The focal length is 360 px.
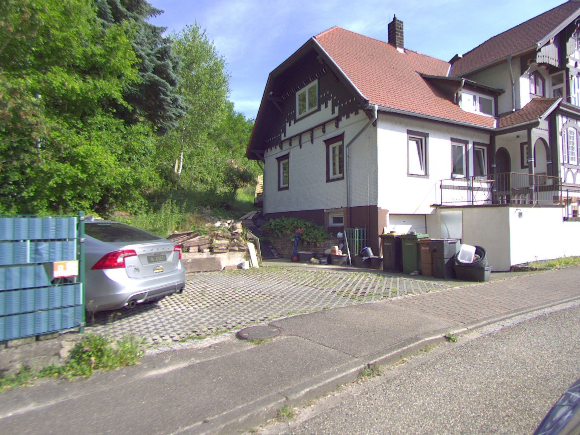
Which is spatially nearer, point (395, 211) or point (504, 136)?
point (395, 211)

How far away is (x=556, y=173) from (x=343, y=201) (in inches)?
329

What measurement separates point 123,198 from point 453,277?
10294mm

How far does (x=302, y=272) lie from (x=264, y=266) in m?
1.85

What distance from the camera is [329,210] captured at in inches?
544

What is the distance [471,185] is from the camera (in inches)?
540

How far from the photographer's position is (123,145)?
471 inches

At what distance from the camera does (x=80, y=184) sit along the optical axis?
411 inches

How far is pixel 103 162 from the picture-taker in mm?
10461

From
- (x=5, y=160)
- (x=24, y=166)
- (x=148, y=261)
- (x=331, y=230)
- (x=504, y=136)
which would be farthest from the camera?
(x=504, y=136)

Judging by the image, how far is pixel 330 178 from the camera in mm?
13832

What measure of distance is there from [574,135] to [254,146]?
45.6ft

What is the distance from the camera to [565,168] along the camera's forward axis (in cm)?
1383

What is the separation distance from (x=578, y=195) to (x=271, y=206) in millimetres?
12990

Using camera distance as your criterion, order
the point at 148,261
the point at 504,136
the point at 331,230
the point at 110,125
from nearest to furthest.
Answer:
the point at 148,261 < the point at 110,125 < the point at 331,230 < the point at 504,136

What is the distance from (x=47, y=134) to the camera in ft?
32.9

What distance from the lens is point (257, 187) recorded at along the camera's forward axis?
25294mm

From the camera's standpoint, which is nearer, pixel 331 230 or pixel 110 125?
pixel 110 125

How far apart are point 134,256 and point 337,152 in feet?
40.9

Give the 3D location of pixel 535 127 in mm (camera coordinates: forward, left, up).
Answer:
(13232, -9025, 3168)

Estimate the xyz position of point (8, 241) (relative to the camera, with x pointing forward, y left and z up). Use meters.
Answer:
(3.00, 2.36, -0.19)

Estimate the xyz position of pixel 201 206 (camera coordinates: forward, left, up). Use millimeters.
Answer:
(16341, 4055, 463)

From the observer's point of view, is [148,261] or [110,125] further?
[110,125]
